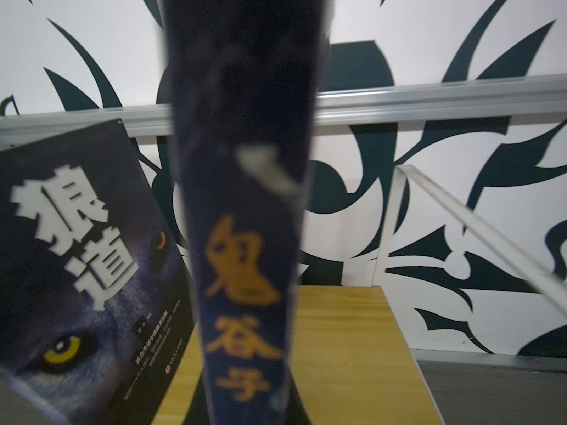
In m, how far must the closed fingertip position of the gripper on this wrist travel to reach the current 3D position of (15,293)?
0.135

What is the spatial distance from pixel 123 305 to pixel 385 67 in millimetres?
341

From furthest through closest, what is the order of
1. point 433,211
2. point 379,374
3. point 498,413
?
point 498,413 > point 433,211 > point 379,374

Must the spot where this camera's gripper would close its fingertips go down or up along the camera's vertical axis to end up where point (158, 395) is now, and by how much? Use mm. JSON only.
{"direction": "down", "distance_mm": 99}

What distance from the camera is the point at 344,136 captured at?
12.58 inches

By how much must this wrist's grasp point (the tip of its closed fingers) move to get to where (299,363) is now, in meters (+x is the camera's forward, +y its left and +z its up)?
(0.140, -0.026, -0.086)

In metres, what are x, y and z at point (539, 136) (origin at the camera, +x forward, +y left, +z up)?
(0.319, -0.301, 0.085)

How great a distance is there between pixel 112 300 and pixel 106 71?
0.859 feet

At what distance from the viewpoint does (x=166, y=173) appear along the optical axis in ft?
1.099

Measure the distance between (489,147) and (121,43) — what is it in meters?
0.461

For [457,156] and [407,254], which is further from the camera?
[407,254]

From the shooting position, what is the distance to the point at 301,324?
0.268 metres

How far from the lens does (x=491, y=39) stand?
0.888ft

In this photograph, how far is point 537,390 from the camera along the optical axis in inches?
16.95

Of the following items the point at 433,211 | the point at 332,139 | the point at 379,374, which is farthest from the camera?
the point at 433,211

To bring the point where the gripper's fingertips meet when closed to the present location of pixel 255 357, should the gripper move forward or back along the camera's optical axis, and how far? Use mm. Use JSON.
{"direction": "back", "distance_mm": 42}

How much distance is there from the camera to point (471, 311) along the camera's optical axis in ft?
1.486

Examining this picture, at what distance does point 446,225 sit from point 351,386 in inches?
10.76

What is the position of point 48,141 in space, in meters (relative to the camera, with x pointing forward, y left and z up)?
(0.136, 0.149, 0.042)

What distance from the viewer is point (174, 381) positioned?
0.214m

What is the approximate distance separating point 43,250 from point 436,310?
1.788 feet

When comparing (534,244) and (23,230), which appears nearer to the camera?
(23,230)

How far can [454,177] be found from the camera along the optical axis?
0.346 metres

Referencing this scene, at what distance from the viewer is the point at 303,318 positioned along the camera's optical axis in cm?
27.5

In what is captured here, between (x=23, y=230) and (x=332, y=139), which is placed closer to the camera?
(x=23, y=230)

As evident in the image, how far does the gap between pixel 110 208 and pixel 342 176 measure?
280mm

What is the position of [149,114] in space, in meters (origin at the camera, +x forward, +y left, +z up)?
(0.273, 0.162, 0.110)
